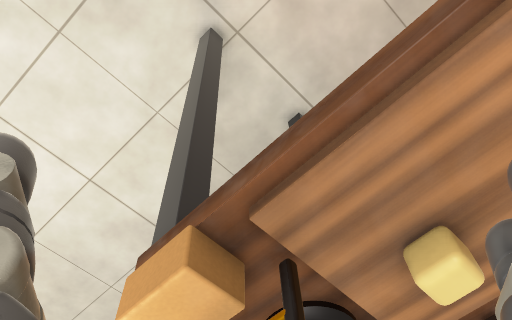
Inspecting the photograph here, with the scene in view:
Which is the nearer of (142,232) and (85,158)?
(85,158)

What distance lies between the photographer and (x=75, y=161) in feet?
4.55

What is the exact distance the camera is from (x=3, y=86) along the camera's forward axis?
49.55 inches

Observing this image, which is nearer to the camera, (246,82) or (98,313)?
(246,82)

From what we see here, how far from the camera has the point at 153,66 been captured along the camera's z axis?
1244 mm

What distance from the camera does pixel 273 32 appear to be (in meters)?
1.21

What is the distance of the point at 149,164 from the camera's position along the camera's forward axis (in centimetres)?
140.0

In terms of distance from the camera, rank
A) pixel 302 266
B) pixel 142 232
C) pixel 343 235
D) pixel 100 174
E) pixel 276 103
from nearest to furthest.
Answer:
pixel 343 235
pixel 302 266
pixel 276 103
pixel 100 174
pixel 142 232

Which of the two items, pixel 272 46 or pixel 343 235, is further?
pixel 272 46

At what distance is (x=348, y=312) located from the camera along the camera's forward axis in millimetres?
513

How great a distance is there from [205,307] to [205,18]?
0.91m

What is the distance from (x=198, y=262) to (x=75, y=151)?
1.07 meters

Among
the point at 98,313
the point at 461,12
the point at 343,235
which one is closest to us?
the point at 461,12

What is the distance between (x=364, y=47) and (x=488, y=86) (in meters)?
0.91

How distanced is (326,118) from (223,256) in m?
0.17

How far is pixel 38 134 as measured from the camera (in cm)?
133.6

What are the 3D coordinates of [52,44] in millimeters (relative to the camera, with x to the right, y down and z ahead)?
(-525, -298, 1205)

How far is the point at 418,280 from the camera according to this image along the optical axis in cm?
40.7

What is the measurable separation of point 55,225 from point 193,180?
1.08 metres

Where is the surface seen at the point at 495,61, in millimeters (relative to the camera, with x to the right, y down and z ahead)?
(181, -75, 354)

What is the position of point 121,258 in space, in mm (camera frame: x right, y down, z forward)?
(-457, 335, 1588)

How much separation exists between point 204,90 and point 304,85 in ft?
1.62

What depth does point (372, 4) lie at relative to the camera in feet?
3.87
